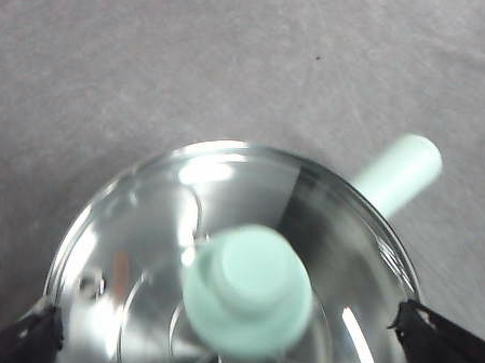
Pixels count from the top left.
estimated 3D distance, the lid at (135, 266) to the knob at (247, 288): 8cm
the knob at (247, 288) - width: 5cm
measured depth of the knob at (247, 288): 16cm
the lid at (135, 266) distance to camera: 22cm
